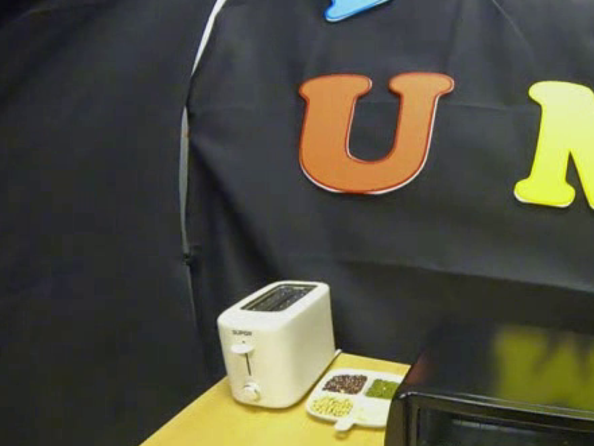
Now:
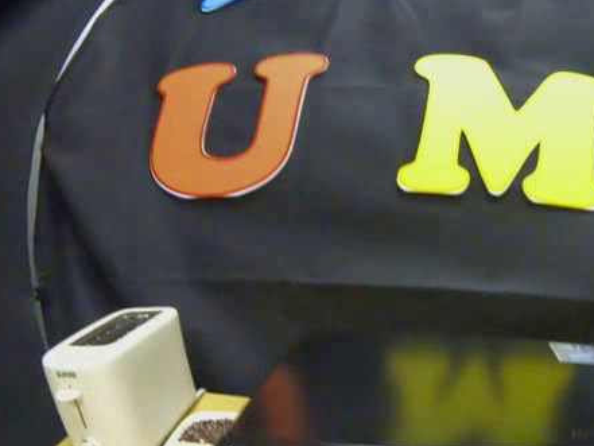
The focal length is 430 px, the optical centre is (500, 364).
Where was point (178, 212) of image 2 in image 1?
[325, 202]
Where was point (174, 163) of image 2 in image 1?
[322, 162]
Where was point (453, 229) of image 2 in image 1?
[558, 236]
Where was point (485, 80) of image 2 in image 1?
[590, 107]
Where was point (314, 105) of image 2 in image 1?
[443, 121]
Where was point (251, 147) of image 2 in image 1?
[390, 154]
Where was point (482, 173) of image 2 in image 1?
[586, 190]
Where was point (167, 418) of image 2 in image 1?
[314, 371]
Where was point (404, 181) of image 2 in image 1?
[520, 193]
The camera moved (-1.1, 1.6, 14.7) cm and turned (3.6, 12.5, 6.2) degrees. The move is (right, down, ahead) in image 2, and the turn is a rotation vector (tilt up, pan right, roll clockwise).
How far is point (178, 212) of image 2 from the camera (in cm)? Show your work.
Match in image 1: (325, 202)
Lens distortion: too large to triangulate
Estimated depth ~ 50.8 cm
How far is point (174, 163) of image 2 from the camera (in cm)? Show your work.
Match in image 1: (322, 162)
Lens distortion: too large to triangulate
Estimated depth ~ 47.2 cm
